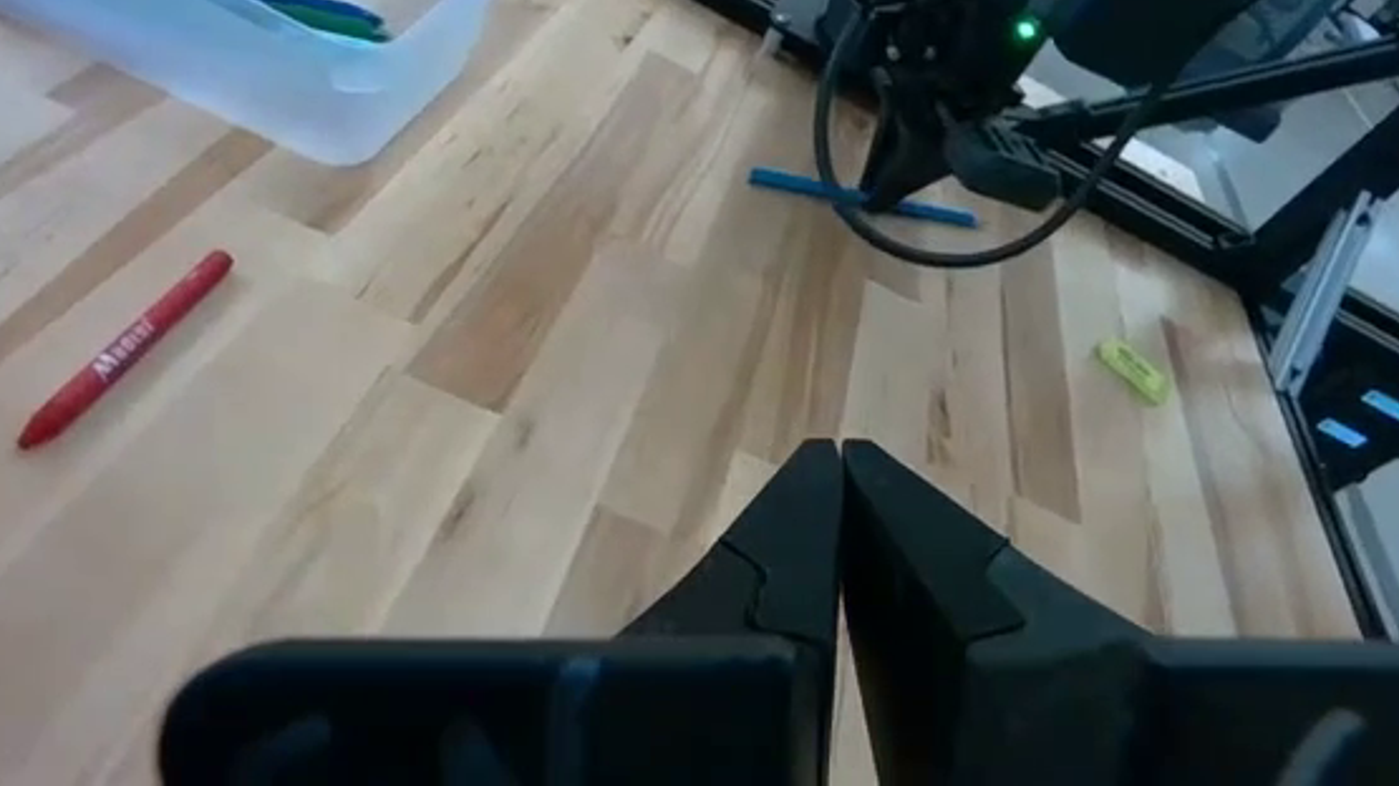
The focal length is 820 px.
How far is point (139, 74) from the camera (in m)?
0.321
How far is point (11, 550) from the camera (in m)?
0.210
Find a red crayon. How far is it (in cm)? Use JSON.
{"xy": [124, 351], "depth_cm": 24.8}
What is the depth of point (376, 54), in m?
0.302
